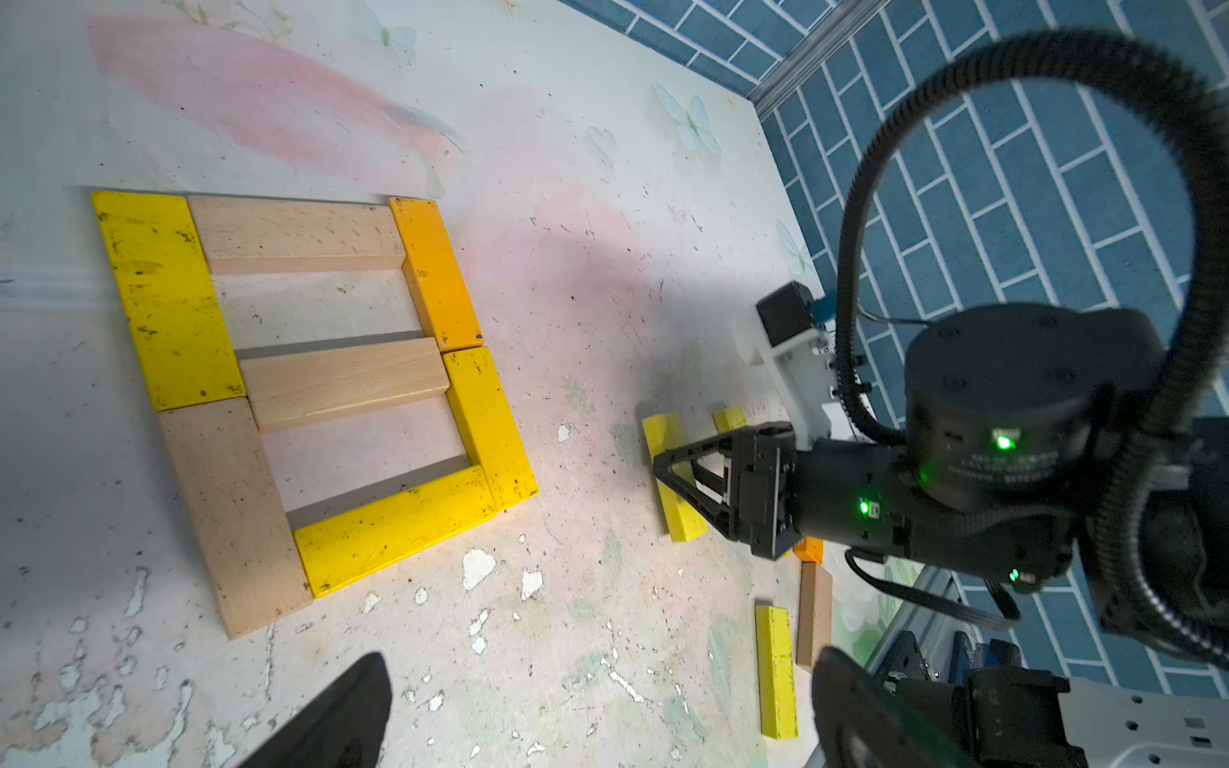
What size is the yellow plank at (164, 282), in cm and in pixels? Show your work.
Real span ≈ 8.9 cm
Endpoints: (138, 194), (200, 403)
Span in pixels = √((200 − 138)² + (403 − 194)²) = 218 px
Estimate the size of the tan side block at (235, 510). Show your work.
Real span ≈ 8.8 cm
Endpoints: (200, 404), (272, 621)
Span in pixels = √((272 − 200)² + (621 − 404)²) = 229 px
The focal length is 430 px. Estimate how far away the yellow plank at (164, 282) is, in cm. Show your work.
Depth = focal length × real span / span in pixels = 430 × 8.9 / 218 = 17.6 cm
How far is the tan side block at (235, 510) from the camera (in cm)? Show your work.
Depth = focal length × real span / span in pixels = 430 × 8.8 / 229 = 16.5 cm
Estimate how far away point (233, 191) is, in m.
0.217
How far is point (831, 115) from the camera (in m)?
0.661
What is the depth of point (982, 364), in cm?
15.6
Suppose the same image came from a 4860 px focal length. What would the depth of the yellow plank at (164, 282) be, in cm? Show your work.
Depth = focal length × real span / span in pixels = 4860 × 8.9 / 218 = 198.4 cm
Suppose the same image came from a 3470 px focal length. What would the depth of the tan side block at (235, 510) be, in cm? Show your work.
Depth = focal length × real span / span in pixels = 3470 × 8.8 / 229 = 133.3 cm
